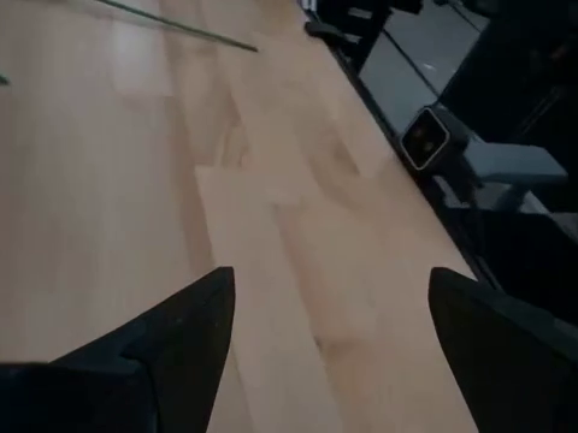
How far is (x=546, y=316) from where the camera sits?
0.241 feet

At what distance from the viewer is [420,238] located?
0.304 m

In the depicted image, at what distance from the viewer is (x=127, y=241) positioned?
8.62 inches

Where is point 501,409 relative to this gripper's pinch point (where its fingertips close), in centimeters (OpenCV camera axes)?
(2.8, 1.8, -3.5)

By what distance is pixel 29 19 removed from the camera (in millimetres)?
319

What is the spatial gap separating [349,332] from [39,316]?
0.521 feet

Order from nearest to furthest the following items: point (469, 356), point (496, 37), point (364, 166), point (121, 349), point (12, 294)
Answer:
point (121, 349)
point (469, 356)
point (12, 294)
point (364, 166)
point (496, 37)

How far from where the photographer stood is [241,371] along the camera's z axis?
0.633 ft

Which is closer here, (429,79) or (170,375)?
(170,375)

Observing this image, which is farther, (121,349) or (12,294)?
(12,294)

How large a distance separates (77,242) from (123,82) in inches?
6.13

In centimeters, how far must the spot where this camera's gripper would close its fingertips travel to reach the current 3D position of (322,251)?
15.2

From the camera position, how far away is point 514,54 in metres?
1.983

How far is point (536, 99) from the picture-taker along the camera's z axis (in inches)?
75.39

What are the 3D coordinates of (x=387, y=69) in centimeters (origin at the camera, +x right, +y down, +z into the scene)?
(64.7, -97.0, 254.6)

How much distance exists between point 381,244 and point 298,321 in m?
0.098

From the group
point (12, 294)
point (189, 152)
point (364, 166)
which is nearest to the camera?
point (12, 294)

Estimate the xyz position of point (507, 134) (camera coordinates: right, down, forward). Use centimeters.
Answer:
(119.1, -44.9, 207.8)

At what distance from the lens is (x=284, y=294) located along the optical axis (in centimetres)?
23.0

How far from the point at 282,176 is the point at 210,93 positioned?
4.11 inches

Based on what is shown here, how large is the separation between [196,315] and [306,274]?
0.170 meters

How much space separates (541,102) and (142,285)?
2.239 m

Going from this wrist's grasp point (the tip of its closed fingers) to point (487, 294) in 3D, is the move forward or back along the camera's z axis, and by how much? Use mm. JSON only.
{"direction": "back", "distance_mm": 24}

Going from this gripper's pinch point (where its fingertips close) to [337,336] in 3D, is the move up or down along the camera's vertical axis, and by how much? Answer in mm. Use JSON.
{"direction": "down", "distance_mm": 49}

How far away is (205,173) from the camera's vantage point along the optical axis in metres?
0.273

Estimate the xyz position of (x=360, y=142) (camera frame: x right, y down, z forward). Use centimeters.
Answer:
(6.7, -6.9, 36.5)

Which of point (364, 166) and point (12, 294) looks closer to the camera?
point (12, 294)
